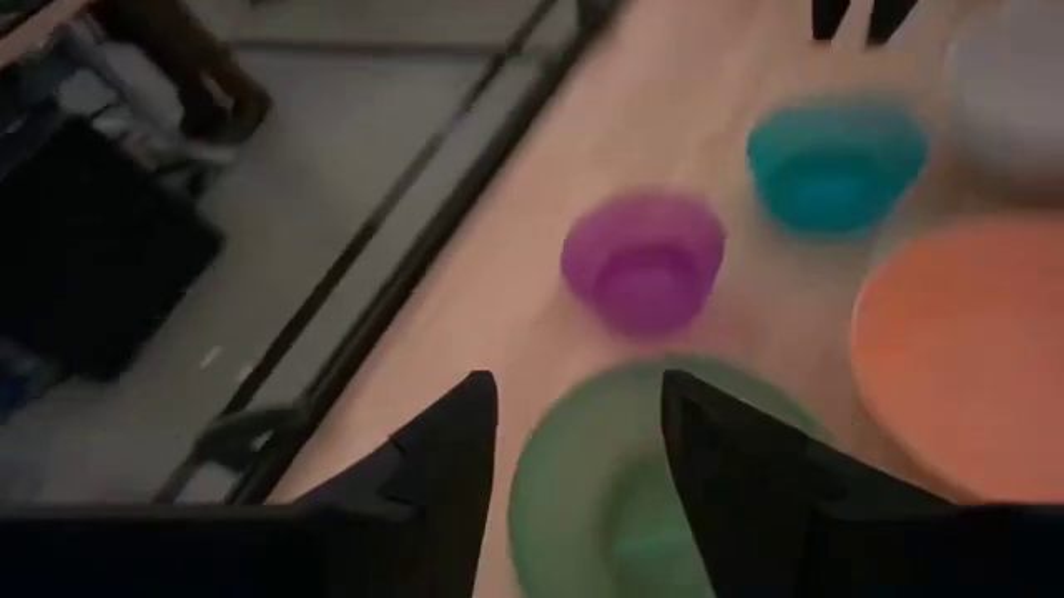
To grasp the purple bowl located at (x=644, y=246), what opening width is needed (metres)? 0.116 metres
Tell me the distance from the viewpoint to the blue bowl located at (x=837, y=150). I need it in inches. 17.2 inches
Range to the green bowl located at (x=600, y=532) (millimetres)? 306 millimetres
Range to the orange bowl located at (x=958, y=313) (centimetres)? 32.9 centimetres
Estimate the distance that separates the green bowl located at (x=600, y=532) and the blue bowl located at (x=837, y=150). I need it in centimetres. 35.5 centimetres
